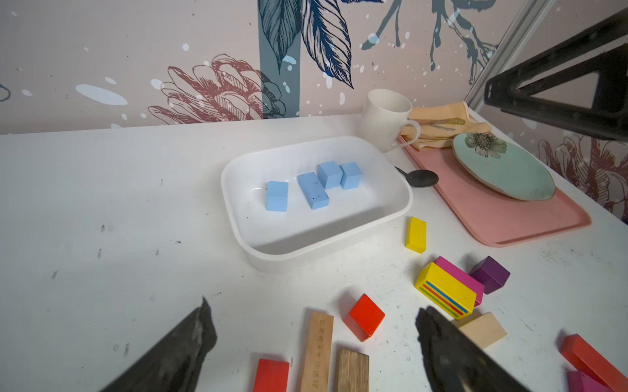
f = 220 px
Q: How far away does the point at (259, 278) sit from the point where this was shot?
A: About 270 millimetres
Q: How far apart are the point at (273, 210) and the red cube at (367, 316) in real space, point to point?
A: About 181 millimetres
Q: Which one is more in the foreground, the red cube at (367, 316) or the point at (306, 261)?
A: The red cube at (367, 316)
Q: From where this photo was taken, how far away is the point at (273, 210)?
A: About 331 millimetres
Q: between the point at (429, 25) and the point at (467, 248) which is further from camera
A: The point at (429, 25)
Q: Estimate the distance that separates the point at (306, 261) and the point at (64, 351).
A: About 240 millimetres
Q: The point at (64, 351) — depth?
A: About 204 millimetres
